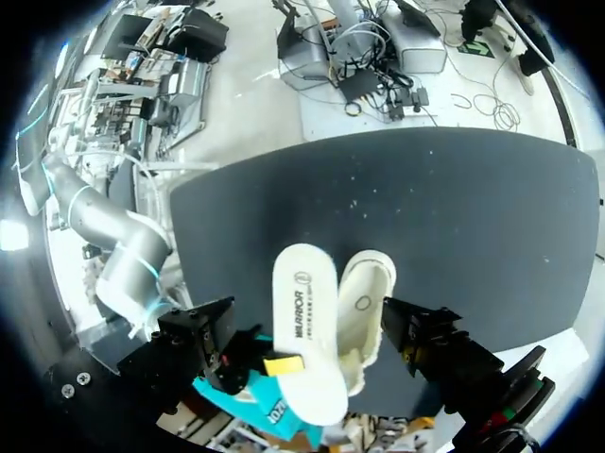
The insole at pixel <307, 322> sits 17.9 cm from the camera.
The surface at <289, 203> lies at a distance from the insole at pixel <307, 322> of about 21.0 cm.
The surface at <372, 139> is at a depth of 25.8 cm.
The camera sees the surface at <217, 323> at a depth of 7.7 cm.
